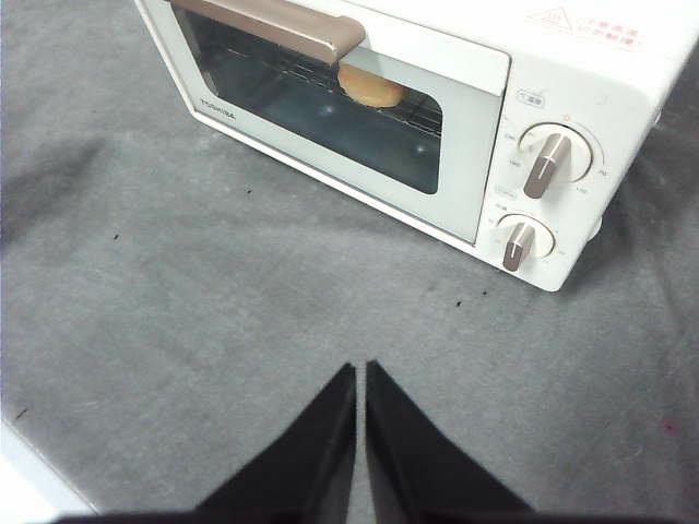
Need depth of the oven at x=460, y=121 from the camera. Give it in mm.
Estimated at 275 mm.
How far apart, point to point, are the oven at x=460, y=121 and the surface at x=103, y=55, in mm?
Around 497 mm.
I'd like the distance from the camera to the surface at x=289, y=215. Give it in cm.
The surface at x=289, y=215 sits about 43.6 cm away.
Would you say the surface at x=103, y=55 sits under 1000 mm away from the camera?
yes
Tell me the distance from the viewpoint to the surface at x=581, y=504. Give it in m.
About 0.302 m.
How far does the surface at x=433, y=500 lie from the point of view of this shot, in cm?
Depth: 6.8 cm.
